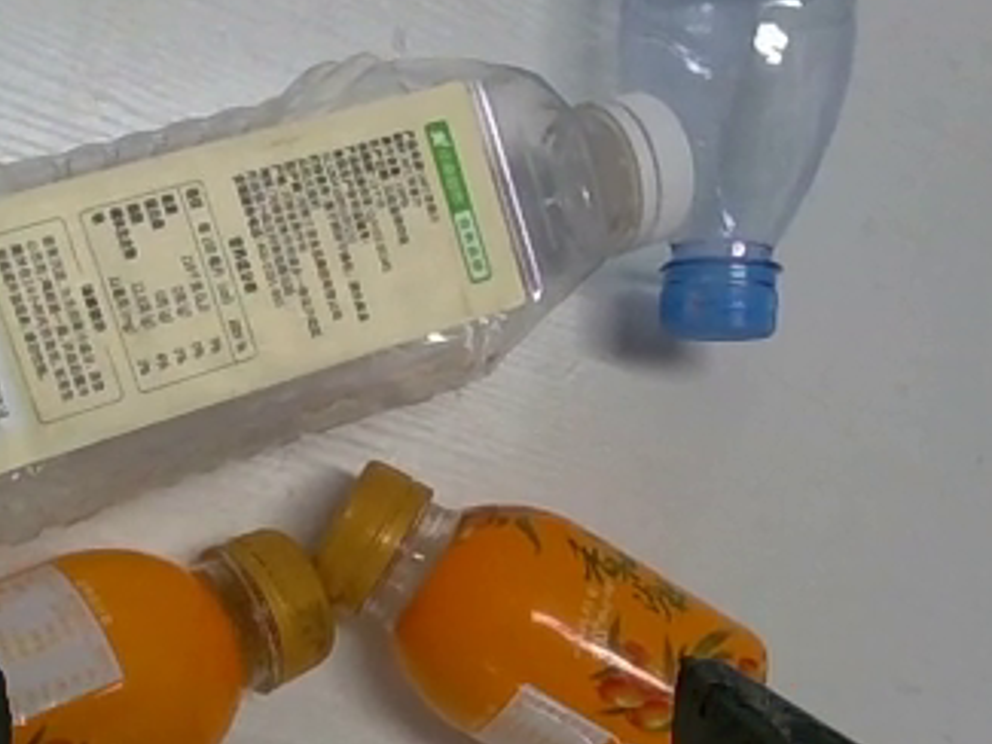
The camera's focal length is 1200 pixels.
Which side should I shove the blue cap at (721, 300) from, left or right, so it slides out of the frame across the closer side edge?
Left.
Stitching this image onto the left end of a panorama, would the white cap at (666, 178) sit nearer the stitch line than the far edge?
Yes.
One person says the blue cap at (721, 300) is left of the orange-filled bottle at (538, 635) in the camera view; another says right. Which word did the correct person use: left or right?
Right.
Discarding the one that sits higher in the picture, which of the orange-filled bottle at (538, 635) or the white cap at (666, 178) is kept?
The orange-filled bottle.
Suppose the photo is turned upside down. Does the white cap at (666, 178) end up nearer the bottom than the blue cap at (721, 300)?
Yes.
